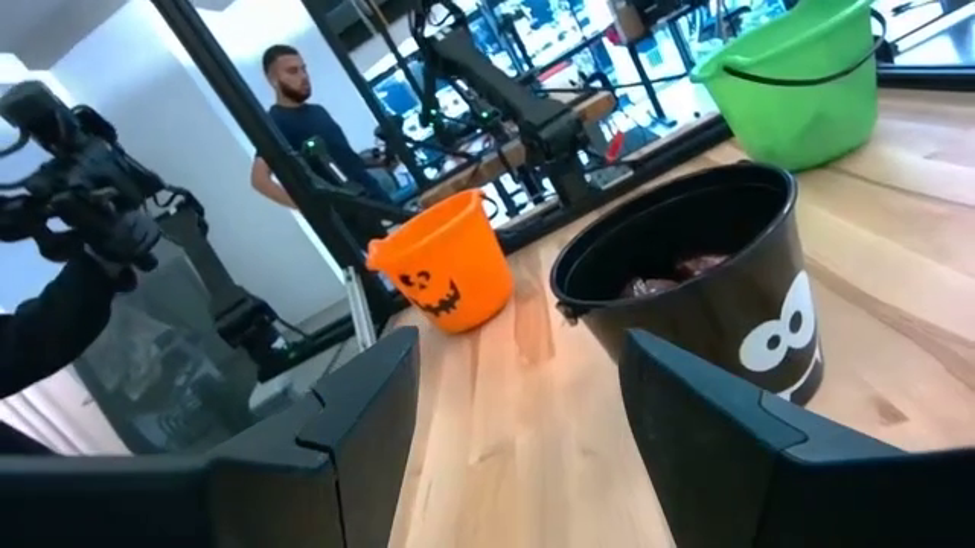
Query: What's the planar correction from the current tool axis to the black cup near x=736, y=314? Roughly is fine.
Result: Right by 4 inches; down by 2 inches.
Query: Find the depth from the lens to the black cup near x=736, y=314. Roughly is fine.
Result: Around 9 inches.
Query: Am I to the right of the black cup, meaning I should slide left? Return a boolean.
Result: False
